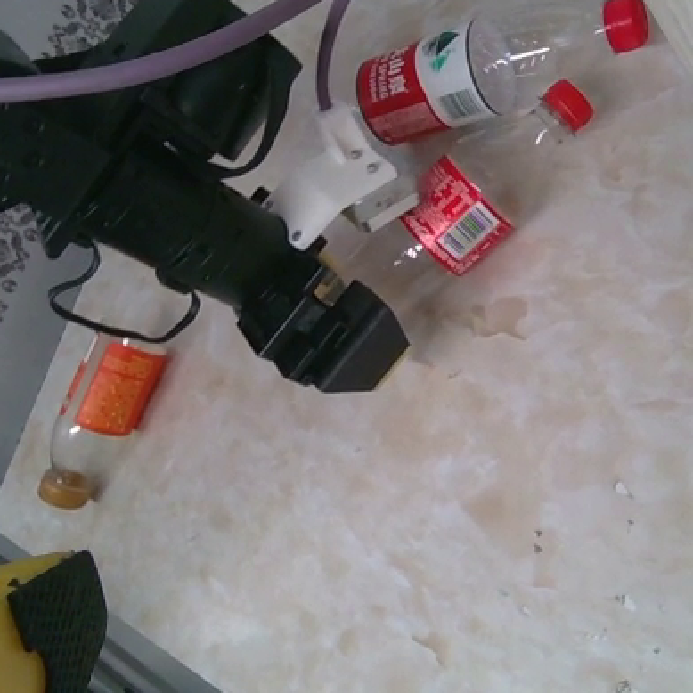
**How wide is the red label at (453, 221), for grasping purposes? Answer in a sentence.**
I'd say 5.8cm.

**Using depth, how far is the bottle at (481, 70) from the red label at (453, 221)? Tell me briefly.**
Roughly 9.9cm.

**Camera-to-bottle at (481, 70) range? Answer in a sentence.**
It's about 43.6cm away.

